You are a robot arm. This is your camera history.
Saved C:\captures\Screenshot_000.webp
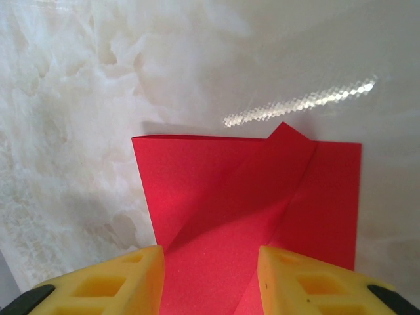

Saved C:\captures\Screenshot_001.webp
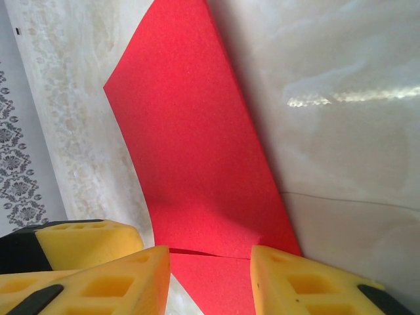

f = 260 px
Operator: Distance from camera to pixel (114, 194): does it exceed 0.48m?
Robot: no
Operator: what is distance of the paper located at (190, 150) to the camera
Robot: I'd say 0.109m.
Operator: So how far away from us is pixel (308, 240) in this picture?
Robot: It's 0.078m away.
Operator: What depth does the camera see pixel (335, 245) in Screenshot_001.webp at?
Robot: 0.071m.
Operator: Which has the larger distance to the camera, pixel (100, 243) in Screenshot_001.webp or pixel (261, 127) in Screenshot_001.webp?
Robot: I'd go with pixel (100, 243) in Screenshot_001.webp.
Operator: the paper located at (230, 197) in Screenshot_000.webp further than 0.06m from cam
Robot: yes
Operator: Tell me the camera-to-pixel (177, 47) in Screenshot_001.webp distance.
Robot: 0.098m.
